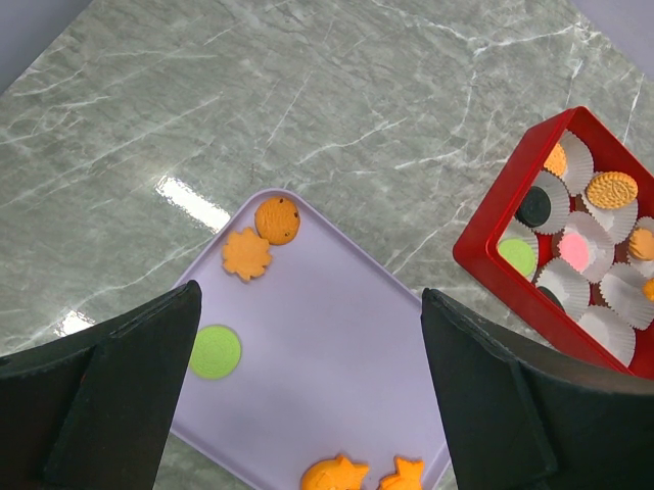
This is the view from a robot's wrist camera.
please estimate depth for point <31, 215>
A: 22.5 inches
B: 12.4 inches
B
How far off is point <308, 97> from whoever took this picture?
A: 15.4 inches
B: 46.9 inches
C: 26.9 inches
A
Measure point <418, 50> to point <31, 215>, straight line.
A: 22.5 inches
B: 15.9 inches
B
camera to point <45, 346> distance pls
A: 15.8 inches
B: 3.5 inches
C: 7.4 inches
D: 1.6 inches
B
